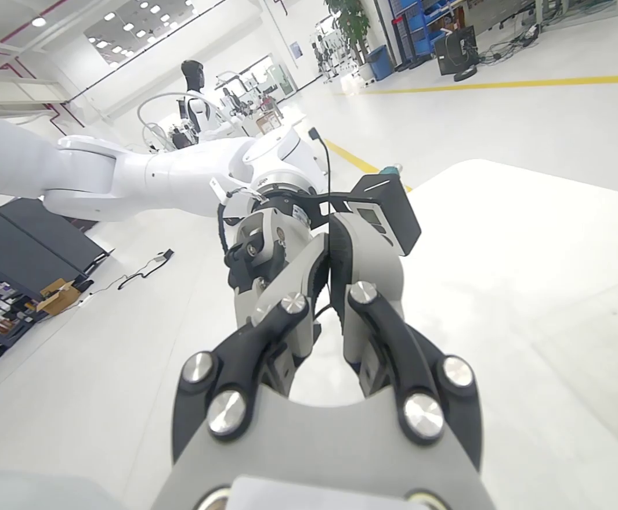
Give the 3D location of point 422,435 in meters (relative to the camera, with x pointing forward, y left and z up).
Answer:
(0.054, -0.023, -0.036)

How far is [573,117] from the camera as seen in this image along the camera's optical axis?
1.388m

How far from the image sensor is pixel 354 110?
392.3 cm

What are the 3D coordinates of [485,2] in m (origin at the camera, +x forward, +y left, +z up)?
(2.651, -2.108, 3.015)

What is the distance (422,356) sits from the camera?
69 mm

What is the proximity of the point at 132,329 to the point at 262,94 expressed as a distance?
5.210 metres

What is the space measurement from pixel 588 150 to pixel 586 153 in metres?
0.038

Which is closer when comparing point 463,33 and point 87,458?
point 87,458

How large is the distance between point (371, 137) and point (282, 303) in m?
3.120

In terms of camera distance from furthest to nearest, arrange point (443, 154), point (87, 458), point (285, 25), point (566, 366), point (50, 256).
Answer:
1. point (285, 25)
2. point (50, 256)
3. point (443, 154)
4. point (87, 458)
5. point (566, 366)

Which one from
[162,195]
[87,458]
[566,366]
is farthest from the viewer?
[87,458]

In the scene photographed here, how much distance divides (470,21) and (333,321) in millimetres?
4247

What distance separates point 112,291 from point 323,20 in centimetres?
591.7

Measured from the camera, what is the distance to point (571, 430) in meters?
0.215

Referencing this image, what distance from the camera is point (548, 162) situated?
1.262 metres

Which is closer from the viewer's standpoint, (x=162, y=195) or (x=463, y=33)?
(x=162, y=195)

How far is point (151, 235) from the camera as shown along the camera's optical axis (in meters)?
4.334

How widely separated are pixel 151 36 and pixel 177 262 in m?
5.519

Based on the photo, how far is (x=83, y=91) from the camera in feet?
18.507

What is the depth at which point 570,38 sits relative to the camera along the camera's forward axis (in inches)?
81.19

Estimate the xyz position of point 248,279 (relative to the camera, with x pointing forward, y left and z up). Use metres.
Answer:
(0.198, 0.044, -0.017)

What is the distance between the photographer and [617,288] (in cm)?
25.7

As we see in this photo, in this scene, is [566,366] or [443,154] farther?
[443,154]
